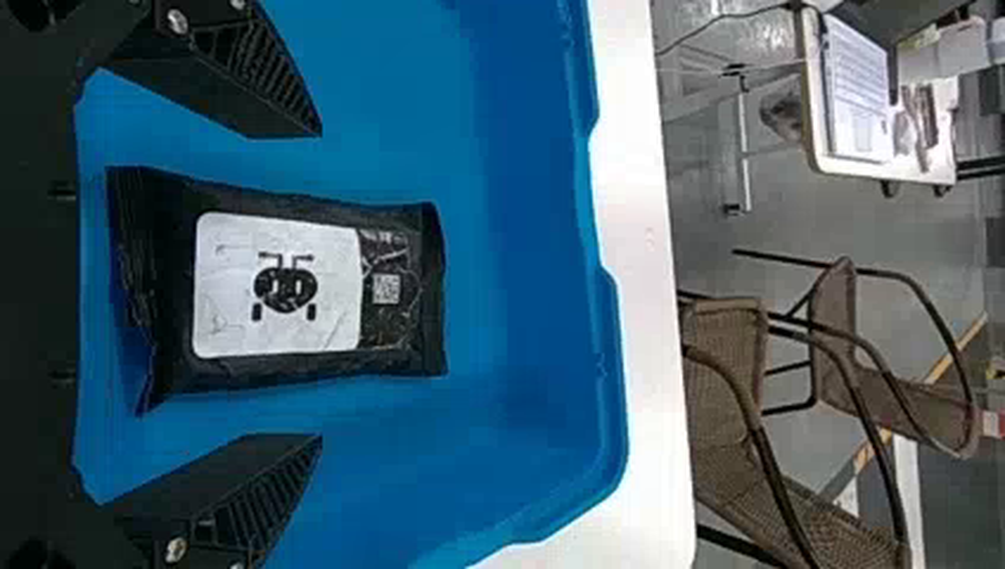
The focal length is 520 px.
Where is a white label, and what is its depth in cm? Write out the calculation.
Pixel: (278, 304)
Endpoints: (195, 285), (361, 285)
Size in pixels = 361 - 195 = 166 px
Physical size ≈ 6.5 cm
Depth = focal length × physical size / size in pixels = 520 × 6.5 / 166 = 20.4 cm
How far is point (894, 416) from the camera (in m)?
1.502
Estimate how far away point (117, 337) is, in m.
0.193
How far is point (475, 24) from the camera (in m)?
0.313
